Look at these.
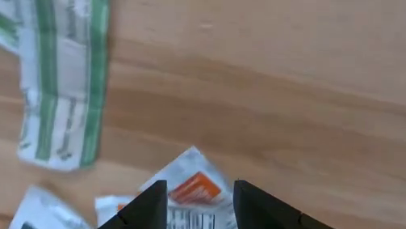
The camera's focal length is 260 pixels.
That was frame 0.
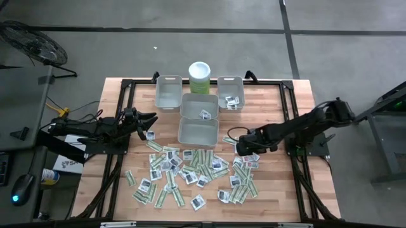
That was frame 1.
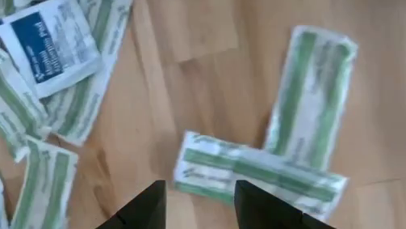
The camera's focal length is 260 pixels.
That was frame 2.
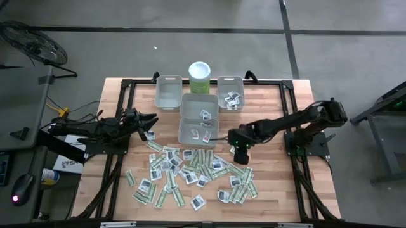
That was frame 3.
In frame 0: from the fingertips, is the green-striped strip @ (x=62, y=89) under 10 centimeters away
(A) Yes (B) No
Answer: A
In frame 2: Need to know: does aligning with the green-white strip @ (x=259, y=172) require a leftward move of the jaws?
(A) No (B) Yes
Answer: A
